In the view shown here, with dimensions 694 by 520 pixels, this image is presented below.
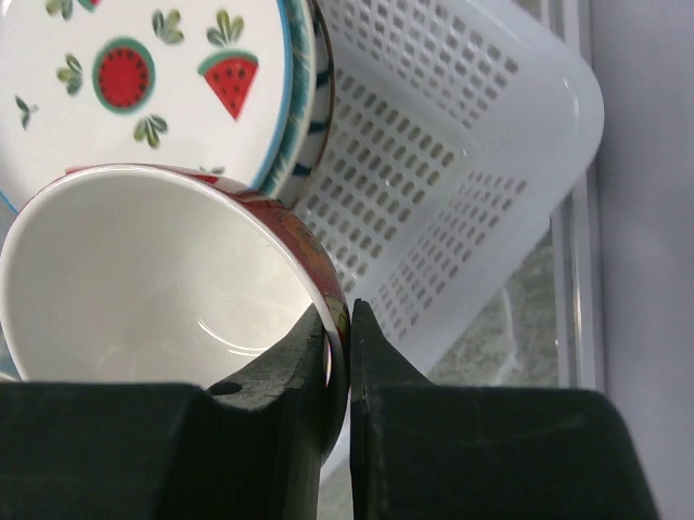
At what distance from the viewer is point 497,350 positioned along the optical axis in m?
0.302

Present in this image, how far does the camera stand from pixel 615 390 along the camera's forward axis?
0.289 metres

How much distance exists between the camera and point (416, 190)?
0.291 meters

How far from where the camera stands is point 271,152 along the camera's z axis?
0.709 feet

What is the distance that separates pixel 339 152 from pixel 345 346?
0.204m

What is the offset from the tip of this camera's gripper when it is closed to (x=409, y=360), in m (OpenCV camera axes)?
(0.031, 0.031, 0.055)

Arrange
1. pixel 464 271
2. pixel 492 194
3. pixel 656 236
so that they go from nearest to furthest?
1. pixel 464 271
2. pixel 492 194
3. pixel 656 236

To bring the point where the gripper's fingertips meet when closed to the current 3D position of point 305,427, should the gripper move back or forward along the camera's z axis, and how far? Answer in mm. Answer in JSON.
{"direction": "back", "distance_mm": 82}

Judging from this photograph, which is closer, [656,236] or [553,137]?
[553,137]

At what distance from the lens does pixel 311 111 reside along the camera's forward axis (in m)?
0.215

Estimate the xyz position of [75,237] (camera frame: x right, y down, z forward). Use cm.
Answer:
(-9.2, -0.7, 13.9)

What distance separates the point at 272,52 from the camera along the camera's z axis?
0.215m

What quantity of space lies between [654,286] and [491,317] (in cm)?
9.9

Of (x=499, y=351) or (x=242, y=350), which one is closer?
(x=242, y=350)

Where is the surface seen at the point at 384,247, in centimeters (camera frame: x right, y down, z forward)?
(2.0, -0.7, 29.8)

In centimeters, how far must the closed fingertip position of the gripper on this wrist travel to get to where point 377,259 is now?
15.3

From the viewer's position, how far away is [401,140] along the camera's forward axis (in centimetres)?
28.8

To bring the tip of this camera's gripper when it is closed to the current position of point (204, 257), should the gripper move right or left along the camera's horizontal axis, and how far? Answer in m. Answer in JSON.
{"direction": "left", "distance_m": 0.054}

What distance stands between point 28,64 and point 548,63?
0.287 meters

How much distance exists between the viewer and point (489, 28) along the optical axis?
187 millimetres

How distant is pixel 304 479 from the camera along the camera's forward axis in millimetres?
68

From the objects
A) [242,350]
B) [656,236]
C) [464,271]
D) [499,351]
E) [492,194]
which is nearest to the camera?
[242,350]

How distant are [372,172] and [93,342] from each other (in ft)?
0.645

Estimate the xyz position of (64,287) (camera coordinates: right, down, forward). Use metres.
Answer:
(-0.100, 0.010, 0.145)

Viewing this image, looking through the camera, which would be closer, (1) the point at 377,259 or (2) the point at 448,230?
(2) the point at 448,230

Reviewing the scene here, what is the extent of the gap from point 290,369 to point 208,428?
1.98 inches

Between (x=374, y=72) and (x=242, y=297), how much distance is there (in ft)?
0.609
